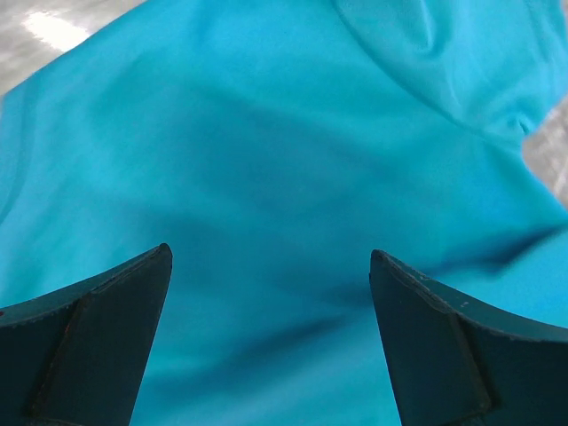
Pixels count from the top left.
Prompt: How far is the surface at 37,232 to the surface at 508,354? Use inches. Return JSON.
Response: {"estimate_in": 7.3}

Prompt: What's the camera depth reading for the surface at 461,367? Use inches. Return JSON.
Response: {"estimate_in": 2.8}

Prompt: Estimate the distance from the camera to the surface at 502,398. Use inches. Return JSON.
Response: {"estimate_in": 2.4}

Prompt: What is the distance between the camera and the surface at 433,40? Use inches. Return JSON.
Response: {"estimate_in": 7.2}

Prompt: How much extra depth does the surface at 508,114 have over the surface at 508,354? Use inches. Return JSON.
Response: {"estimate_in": 5.8}

Prompt: What depth would a depth sensor at the camera report for the surface at 37,232? Use inches. Return JSON.
Response: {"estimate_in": 6.3}

Prompt: How far is the surface at 461,367 away from the surface at 508,114? Use inches. Return JSON.
Response: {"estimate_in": 7.4}

